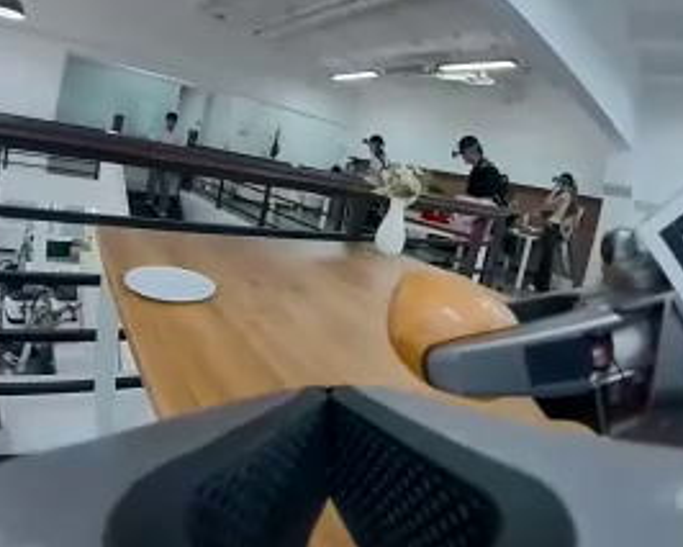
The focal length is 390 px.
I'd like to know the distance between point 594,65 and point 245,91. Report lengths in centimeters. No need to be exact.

~477 cm

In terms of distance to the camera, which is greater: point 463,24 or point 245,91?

Point 245,91

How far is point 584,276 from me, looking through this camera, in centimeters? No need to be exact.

~486 cm

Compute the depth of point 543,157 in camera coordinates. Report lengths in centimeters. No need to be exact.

~490 cm

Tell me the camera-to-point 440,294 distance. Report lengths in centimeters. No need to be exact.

~22 cm

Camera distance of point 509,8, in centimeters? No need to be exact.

~173 cm

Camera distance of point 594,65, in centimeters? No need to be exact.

~272 cm

